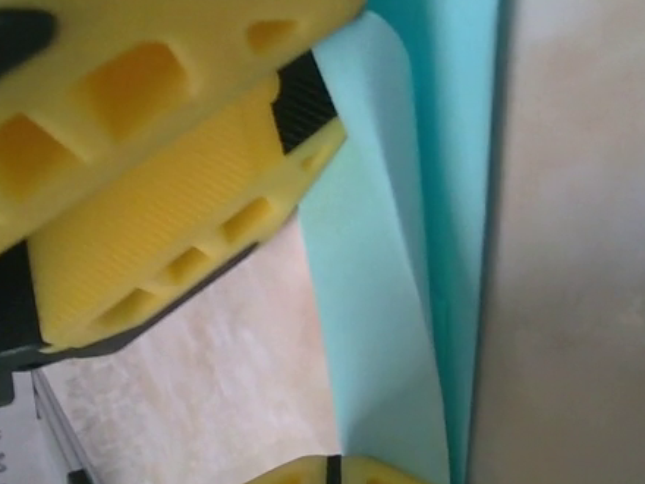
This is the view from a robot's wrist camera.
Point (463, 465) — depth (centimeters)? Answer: 7.7 cm or so.
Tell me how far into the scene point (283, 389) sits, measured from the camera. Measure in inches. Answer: Its depth is about 4.8 in.
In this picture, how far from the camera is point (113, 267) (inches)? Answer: It's about 3.3 in away.
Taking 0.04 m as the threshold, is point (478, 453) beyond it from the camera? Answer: yes
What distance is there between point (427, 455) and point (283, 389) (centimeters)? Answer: It's about 4.6 cm.
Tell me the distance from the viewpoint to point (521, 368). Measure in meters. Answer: The camera is 0.069 m from point (521, 368).
